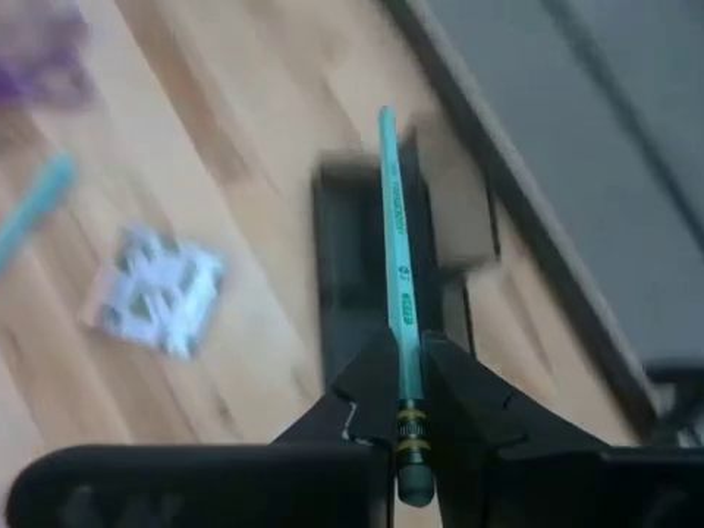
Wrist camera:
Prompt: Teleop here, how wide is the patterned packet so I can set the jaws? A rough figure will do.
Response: 8 centimeters.

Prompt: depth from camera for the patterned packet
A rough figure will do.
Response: 33 centimeters.

